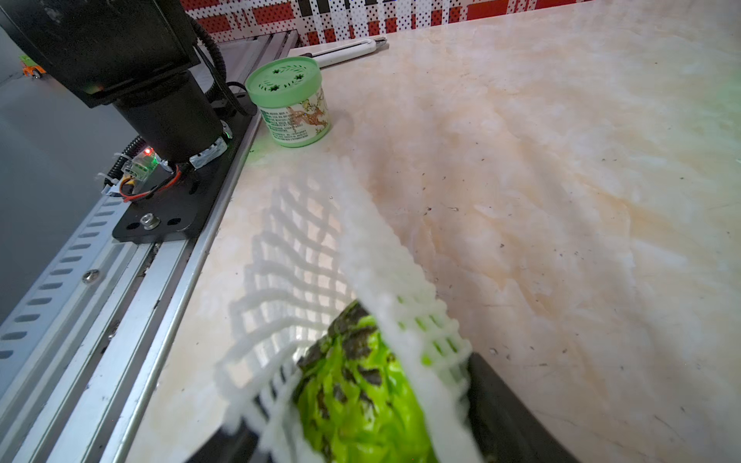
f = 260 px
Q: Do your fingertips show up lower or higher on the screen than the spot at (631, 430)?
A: Higher
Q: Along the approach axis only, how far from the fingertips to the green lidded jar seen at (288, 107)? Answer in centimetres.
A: 18.4
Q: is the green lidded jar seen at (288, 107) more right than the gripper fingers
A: No
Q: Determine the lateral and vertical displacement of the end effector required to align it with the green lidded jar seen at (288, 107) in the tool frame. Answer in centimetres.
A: 7.6 left / 7.5 up
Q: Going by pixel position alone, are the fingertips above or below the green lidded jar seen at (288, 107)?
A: Below
